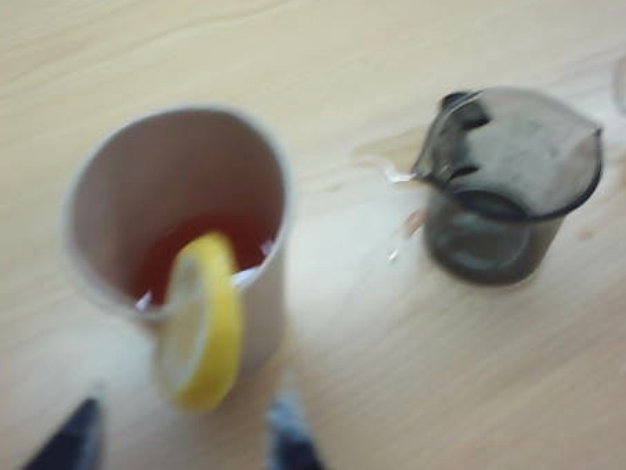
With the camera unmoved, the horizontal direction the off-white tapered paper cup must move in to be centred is right.
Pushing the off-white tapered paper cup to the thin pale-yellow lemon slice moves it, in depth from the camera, closer
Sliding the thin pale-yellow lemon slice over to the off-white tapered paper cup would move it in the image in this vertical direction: up.
